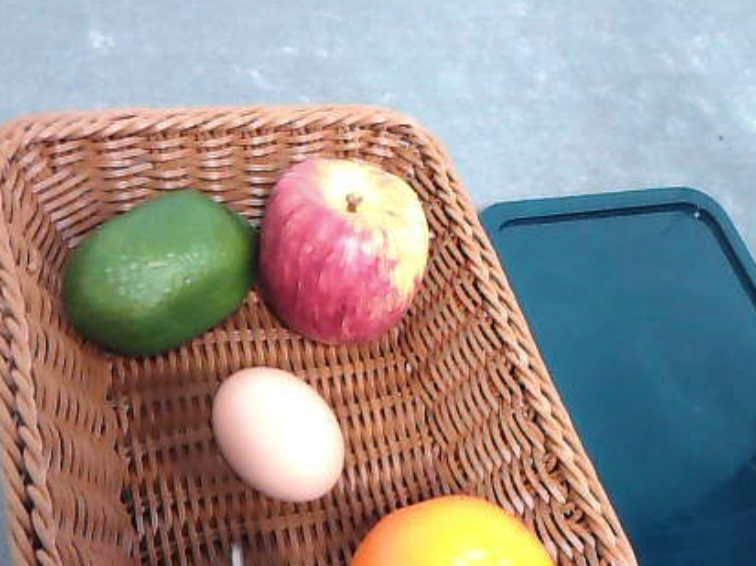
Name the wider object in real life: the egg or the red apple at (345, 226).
red apple

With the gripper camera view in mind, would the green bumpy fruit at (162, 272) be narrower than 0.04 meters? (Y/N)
N

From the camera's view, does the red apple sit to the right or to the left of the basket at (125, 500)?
right

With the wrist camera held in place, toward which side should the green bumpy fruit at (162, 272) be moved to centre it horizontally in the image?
right

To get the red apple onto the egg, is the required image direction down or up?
down

